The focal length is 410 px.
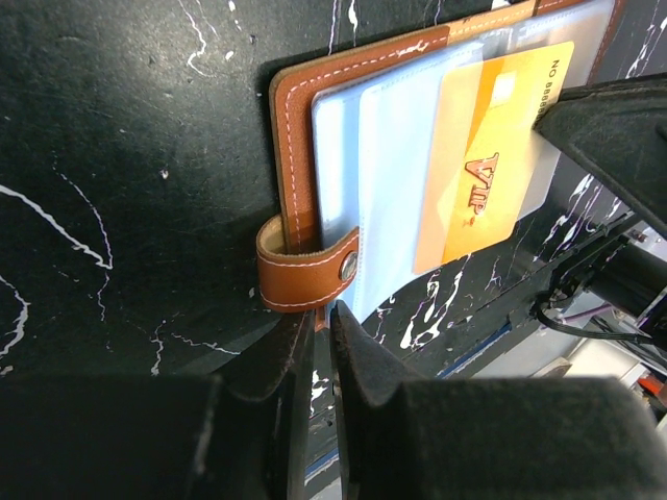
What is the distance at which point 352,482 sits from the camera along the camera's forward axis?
72 mm

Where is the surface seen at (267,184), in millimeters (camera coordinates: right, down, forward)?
(-16, -18, 111)

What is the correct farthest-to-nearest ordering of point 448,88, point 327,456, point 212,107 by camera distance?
point 327,456
point 448,88
point 212,107

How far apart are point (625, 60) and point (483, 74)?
0.443 ft

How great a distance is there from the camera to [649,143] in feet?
0.444

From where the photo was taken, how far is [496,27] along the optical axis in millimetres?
124

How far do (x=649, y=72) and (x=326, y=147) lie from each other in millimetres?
233

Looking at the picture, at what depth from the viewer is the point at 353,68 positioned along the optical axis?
0.326ft

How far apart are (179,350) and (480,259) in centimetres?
17.5

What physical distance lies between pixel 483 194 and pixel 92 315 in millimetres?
142

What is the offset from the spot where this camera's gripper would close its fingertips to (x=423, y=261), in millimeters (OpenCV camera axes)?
(42, -15, 19)

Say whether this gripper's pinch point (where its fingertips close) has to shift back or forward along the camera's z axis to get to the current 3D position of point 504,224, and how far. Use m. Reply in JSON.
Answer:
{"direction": "forward", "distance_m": 0.042}

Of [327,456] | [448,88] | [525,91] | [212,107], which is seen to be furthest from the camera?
[327,456]

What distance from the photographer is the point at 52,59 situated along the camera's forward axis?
68 millimetres

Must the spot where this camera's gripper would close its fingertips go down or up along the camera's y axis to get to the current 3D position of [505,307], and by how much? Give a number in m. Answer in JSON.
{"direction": "down", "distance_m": 0.026}

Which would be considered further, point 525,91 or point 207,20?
point 525,91

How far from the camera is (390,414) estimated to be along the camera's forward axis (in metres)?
0.042

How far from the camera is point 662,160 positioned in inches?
5.37

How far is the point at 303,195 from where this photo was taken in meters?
0.111

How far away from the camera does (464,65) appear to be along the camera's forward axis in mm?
116

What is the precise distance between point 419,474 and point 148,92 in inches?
3.17

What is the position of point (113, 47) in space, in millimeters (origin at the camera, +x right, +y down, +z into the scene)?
(-38, -37, 72)

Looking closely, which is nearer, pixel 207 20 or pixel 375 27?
pixel 207 20

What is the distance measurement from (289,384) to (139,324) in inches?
2.23

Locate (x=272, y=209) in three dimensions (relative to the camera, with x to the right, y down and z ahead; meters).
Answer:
(-0.015, -0.012, 0.117)

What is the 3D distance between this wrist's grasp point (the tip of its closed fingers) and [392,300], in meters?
0.059

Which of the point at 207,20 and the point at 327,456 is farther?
the point at 327,456
